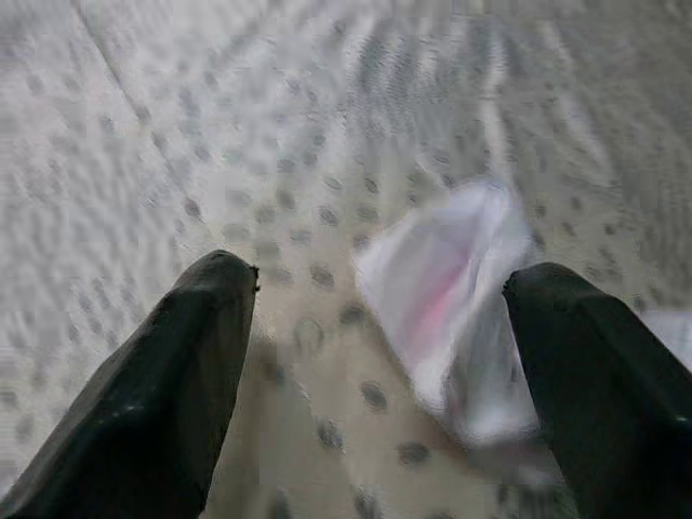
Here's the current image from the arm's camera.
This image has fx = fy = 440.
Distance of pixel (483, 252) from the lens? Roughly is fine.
approx. 0.12 m

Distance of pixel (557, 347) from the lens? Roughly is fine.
approx. 0.08 m

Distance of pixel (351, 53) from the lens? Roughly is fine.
approx. 0.24 m

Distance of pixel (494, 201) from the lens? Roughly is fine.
approx. 0.12 m

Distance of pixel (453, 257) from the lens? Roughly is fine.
approx. 0.12 m

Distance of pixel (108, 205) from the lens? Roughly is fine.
approx. 0.13 m

